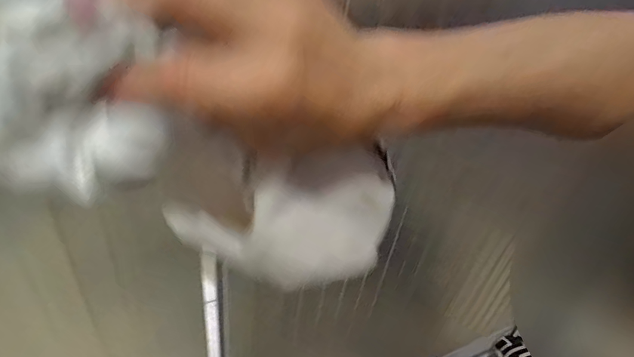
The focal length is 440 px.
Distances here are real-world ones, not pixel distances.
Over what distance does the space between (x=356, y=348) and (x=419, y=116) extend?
88.0cm

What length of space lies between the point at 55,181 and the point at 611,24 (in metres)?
0.296

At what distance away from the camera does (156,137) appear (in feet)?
0.594

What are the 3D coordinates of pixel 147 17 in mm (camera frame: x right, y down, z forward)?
(-64, -60, 153)

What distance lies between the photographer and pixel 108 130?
172mm

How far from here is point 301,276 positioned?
24.6 cm

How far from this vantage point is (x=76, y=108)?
0.165 m

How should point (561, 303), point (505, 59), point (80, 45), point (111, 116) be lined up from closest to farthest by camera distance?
point (80, 45) → point (111, 116) → point (505, 59) → point (561, 303)

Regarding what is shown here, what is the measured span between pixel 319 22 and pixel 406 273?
2.776 feet

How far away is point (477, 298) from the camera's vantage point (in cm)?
96.6

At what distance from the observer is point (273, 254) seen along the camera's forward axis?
0.769 feet

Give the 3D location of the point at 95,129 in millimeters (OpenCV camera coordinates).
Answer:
(-92, -20, 169)

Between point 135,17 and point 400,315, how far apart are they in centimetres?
94.2

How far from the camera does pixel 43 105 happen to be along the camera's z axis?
0.505ft

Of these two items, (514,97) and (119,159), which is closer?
(119,159)

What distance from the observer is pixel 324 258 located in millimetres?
250

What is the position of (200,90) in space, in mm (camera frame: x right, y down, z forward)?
(-45, -34, 162)

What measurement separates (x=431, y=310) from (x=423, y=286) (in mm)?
60

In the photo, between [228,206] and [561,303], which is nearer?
[228,206]

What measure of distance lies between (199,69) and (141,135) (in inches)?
1.66

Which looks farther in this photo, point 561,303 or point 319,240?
point 561,303

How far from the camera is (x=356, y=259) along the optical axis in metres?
0.264

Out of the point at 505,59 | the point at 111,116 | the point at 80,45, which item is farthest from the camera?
the point at 505,59
